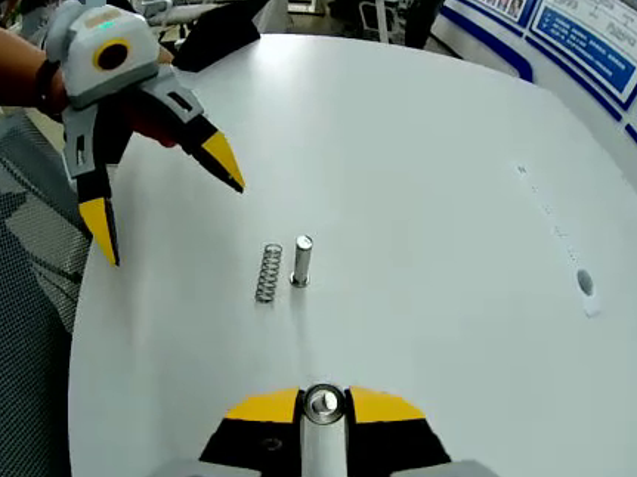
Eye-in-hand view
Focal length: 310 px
* **sensor-to-loose spring near (x=269, y=275) distance:** 26.4 cm.
* **depth of the surface at (x=537, y=392):** 22.3 cm.
* **foreground pick, the surface at (x=315, y=3) vs the surface at (x=123, y=436):** The surface at (x=123, y=436).
* **Euclidean the surface at (x=537, y=392)–the loose spring near (x=269, y=275):** 28.4 cm.
